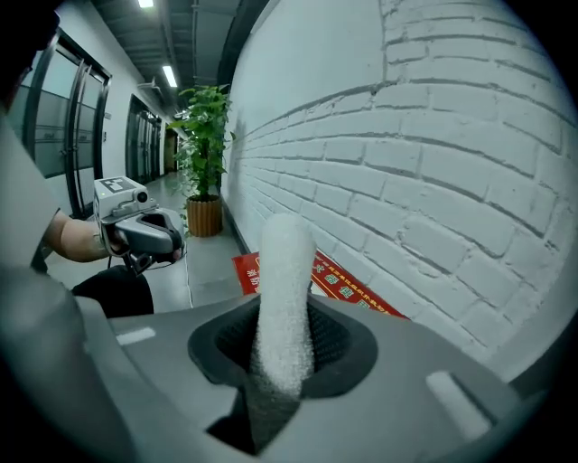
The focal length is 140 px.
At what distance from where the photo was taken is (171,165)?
4.129m

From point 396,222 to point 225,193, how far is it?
2301mm

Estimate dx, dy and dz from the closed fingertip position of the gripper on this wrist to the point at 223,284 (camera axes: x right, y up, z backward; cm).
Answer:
(-43.8, -34.6, -76.9)

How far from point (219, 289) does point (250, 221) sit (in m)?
0.540

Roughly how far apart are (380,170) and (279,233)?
26.0 cm

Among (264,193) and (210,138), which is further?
(210,138)

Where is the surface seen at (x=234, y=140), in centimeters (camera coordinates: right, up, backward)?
(-61.6, 103.2, -139.6)

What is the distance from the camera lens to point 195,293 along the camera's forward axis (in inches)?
29.74

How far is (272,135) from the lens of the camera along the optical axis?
1.969 ft

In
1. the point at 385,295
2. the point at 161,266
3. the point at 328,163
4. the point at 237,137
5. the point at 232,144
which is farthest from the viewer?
the point at 232,144

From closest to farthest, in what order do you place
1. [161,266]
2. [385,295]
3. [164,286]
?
[385,295] < [164,286] < [161,266]

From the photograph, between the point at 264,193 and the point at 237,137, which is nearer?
the point at 264,193

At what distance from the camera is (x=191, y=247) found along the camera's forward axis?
1.165 metres

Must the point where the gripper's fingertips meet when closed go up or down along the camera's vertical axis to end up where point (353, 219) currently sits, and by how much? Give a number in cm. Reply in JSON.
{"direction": "up", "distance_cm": 7.3}

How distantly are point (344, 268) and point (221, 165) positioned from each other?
1.369 metres

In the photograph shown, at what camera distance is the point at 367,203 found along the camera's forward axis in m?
0.267

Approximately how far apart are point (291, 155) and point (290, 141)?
5.8cm

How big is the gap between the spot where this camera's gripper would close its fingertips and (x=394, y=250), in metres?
0.246

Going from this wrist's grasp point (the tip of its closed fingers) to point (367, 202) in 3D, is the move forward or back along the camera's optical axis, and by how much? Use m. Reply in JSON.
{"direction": "forward", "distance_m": 0.159}

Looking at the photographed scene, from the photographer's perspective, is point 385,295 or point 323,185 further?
point 323,185

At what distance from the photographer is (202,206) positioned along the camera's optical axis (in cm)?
123.7

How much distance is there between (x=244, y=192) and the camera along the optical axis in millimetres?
1096

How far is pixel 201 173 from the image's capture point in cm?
113.2

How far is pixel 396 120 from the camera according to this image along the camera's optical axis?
0.581 ft

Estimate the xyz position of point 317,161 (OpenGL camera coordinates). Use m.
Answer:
(0.092, 0.197, -0.376)

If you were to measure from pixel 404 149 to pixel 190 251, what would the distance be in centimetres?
149.2

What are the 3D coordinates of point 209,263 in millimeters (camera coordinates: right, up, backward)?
(-638, -298, -1033)
